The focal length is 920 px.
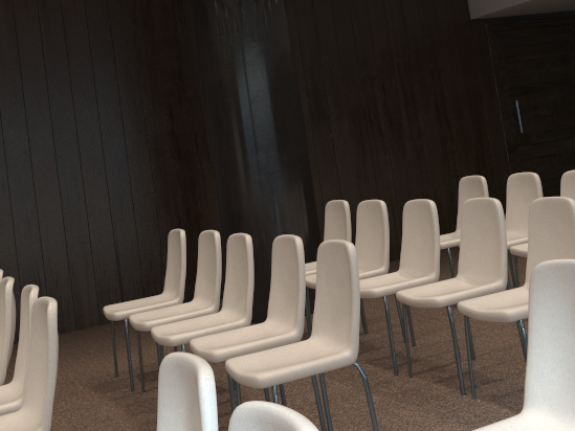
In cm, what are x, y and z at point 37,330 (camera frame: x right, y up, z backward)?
(-97, -43, -372)

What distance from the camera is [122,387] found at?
6039mm

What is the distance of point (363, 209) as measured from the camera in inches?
247

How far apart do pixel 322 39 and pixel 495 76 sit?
2205 millimetres

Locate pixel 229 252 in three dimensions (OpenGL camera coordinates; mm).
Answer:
(-321, -199, -5272)

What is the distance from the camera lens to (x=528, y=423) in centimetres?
267

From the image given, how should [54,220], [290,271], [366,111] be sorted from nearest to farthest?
[290,271], [54,220], [366,111]

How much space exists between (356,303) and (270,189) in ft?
11.7

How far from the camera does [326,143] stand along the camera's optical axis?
9455mm

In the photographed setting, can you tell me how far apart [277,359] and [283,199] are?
11.2ft

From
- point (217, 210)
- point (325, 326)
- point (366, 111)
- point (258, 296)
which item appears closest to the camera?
point (325, 326)

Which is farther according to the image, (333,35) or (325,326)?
(333,35)

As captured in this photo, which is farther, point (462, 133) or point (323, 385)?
point (462, 133)

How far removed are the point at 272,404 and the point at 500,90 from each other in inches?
361

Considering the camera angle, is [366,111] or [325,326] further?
[366,111]

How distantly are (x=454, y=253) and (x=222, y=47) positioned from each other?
364cm

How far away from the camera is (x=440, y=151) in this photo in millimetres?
9994

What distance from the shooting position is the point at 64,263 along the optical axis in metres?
8.46

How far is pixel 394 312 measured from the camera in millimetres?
7037

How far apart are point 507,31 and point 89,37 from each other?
4810 mm

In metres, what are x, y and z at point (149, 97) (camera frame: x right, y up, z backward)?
(-1.32, 1.12, -8.72)

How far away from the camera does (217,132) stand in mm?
7452

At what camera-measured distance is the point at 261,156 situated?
7.31 m
